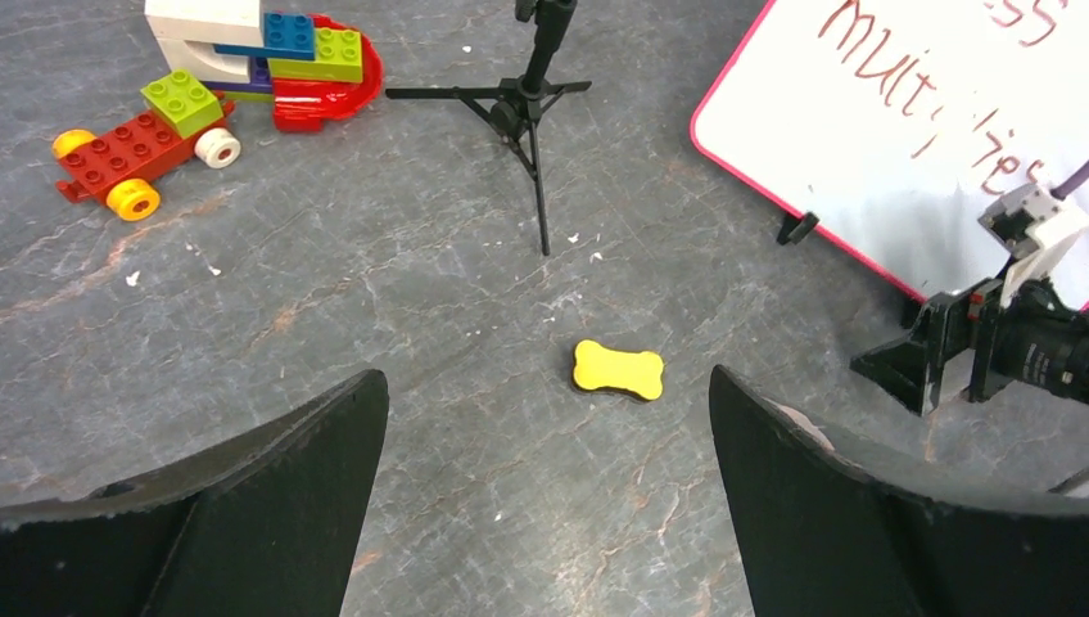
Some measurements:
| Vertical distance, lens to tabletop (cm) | 40 |
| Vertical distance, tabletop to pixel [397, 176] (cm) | 0 |
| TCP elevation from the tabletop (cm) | 26 |
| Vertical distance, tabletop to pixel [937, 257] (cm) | 5 |
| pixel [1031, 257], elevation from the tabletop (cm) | 17 |
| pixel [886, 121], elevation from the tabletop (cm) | 9 |
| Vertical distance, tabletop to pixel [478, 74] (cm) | 0 |
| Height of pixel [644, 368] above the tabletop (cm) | 2 |
